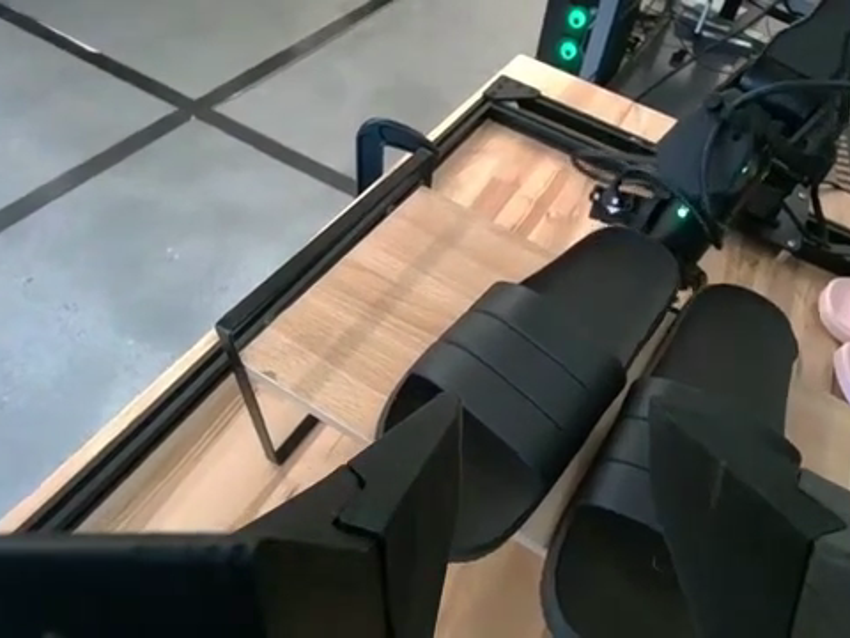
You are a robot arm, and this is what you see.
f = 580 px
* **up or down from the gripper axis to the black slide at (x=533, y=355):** down
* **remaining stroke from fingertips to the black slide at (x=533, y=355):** 17.8 centimetres
